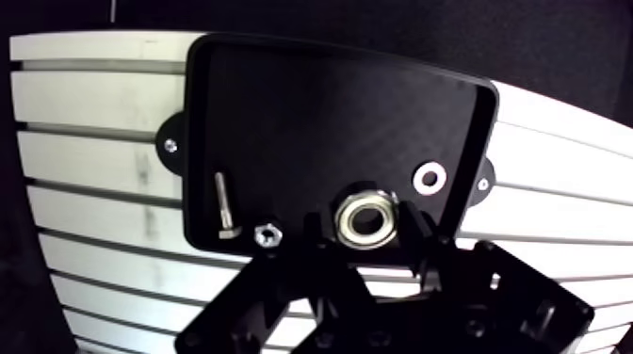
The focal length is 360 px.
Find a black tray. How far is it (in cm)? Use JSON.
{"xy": [317, 117], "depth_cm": 22.7}
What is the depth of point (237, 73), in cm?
21.4
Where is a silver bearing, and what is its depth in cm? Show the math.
Location: (370, 201)
Endpoints: (334, 219), (396, 219)
Span in pixels = 396 - 334 = 62 px
Physical span: about 3.1 cm
Distance = focal length * physical span / span in pixels = 360 * 3.1 / 62 = 18.0 cm
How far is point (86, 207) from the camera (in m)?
0.26
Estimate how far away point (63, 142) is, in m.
0.23
